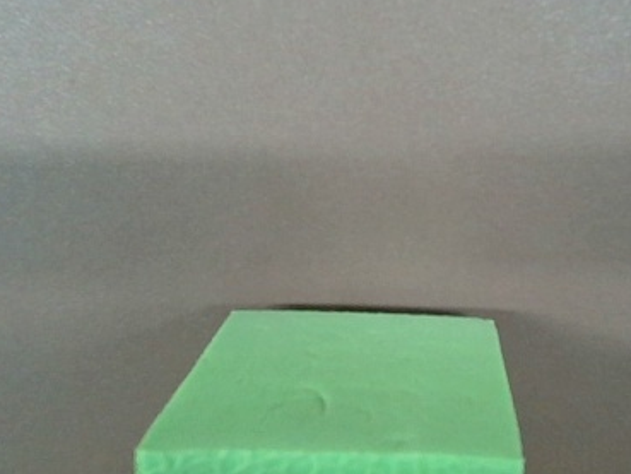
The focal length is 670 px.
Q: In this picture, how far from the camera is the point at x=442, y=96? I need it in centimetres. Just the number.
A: 15.2
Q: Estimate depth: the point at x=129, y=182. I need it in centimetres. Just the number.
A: 16.5
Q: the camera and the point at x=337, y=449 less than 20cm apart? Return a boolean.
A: True
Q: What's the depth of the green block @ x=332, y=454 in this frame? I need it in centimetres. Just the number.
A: 9.6
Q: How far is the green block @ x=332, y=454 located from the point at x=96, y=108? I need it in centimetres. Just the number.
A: 10.4
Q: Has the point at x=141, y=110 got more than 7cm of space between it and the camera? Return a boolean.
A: True
